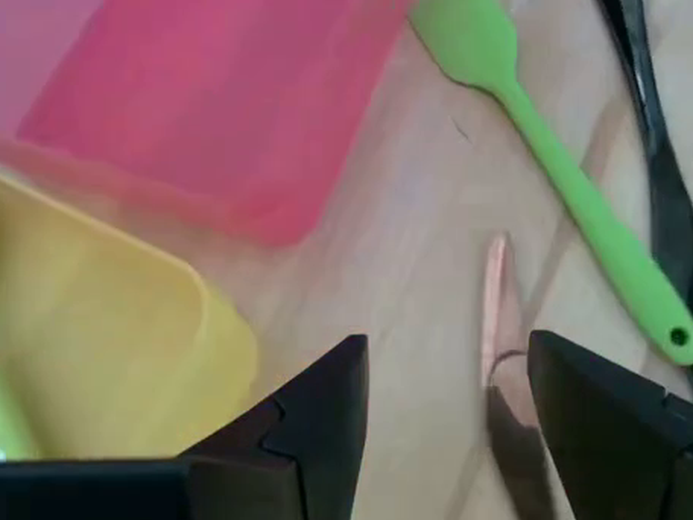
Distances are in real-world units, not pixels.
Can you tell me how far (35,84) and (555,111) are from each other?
0.859ft

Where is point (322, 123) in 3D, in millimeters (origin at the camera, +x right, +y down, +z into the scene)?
(-10, -64, 233)

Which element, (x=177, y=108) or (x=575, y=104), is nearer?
(x=575, y=104)

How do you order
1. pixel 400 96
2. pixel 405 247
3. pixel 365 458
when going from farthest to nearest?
pixel 400 96
pixel 405 247
pixel 365 458

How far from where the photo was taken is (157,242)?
22.8cm

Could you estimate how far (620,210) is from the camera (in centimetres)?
19.4

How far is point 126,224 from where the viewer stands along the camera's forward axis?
234 mm

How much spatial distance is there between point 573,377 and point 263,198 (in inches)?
6.73

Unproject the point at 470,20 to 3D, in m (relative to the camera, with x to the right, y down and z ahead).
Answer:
(0.061, -0.118, 0.236)

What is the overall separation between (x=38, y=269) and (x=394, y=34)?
0.651 feet

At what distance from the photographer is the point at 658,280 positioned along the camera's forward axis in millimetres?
176

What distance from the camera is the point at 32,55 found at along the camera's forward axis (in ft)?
0.912

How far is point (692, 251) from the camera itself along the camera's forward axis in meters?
0.182

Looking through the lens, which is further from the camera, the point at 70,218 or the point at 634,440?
the point at 70,218

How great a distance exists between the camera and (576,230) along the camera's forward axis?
195 millimetres

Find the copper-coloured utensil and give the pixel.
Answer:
(494, 313)

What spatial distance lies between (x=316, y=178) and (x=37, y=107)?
0.155 m

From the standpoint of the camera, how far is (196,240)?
225 millimetres
